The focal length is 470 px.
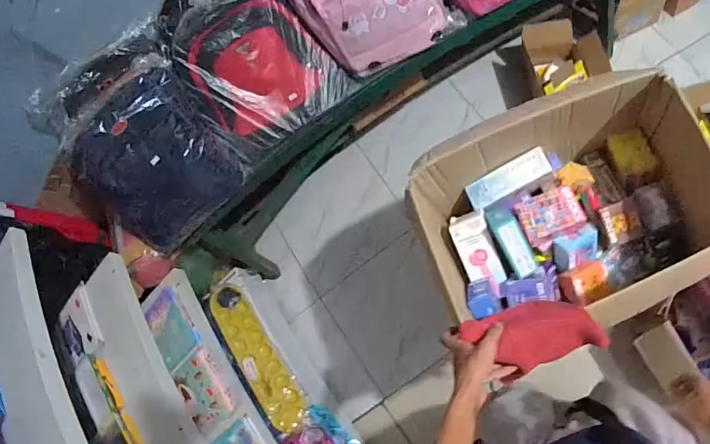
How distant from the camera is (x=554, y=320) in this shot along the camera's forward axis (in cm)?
60.4

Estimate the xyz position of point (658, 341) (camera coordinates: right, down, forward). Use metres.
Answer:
(0.720, 0.275, 0.914)

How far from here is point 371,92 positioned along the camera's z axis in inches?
46.42

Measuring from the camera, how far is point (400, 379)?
4.593 ft

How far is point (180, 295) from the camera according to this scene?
1199mm

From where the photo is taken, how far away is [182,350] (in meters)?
1.129

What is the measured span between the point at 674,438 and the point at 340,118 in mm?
1042

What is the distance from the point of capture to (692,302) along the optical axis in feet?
3.146

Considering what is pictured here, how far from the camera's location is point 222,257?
1.488 meters

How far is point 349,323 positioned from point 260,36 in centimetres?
92.8

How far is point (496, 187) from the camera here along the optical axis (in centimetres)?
82.6

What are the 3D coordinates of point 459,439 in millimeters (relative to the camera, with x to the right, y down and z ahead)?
(112, 250, 483)

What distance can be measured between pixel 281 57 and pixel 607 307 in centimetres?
87.3

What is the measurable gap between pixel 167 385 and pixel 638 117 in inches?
42.22

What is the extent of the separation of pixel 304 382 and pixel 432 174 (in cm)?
93.8

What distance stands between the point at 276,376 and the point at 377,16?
0.973 m

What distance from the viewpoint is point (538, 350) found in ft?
1.966

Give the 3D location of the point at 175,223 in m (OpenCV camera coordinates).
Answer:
(-0.449, -0.011, 1.096)
